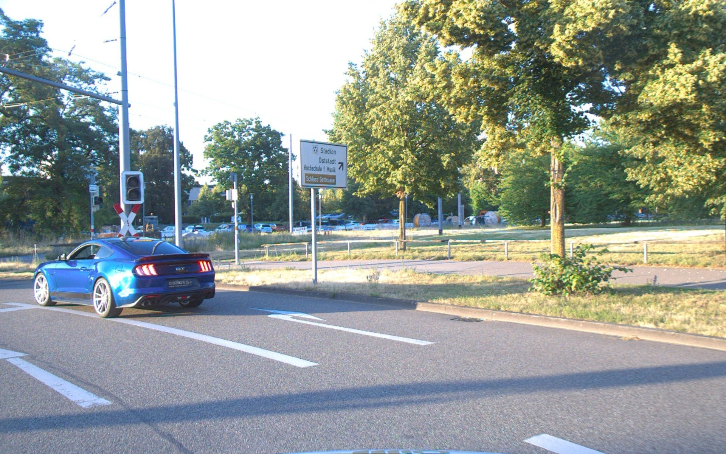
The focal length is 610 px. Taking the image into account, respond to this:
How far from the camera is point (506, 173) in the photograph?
5863cm

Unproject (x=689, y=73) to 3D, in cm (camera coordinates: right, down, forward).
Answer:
(525, -234, 1000)

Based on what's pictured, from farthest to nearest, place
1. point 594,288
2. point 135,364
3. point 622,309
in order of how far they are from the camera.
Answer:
1. point 594,288
2. point 622,309
3. point 135,364

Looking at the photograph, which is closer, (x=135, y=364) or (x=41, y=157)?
(x=135, y=364)

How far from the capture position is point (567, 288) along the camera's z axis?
38.4 ft

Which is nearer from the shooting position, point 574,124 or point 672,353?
point 672,353

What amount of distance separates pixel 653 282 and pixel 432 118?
12839 millimetres

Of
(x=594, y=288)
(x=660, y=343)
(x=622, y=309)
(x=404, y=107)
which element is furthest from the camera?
(x=404, y=107)

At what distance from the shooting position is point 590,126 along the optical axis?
13971mm

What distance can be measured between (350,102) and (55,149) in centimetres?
2674

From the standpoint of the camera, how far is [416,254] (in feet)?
75.6

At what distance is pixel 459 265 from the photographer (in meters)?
19.2

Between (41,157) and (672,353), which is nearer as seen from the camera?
(672,353)

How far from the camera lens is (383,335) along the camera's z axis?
860 centimetres

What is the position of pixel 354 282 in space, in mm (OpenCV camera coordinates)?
(-371, 1397, 15085)

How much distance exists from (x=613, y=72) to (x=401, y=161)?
41.5 ft

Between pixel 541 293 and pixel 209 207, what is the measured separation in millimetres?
69044

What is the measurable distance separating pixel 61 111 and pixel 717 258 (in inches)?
1513

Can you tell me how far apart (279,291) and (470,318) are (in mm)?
5655

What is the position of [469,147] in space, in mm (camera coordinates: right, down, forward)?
(3989, -2873, 24275)

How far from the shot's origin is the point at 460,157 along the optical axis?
2450 centimetres

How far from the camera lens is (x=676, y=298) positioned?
11.0m

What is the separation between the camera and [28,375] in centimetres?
648
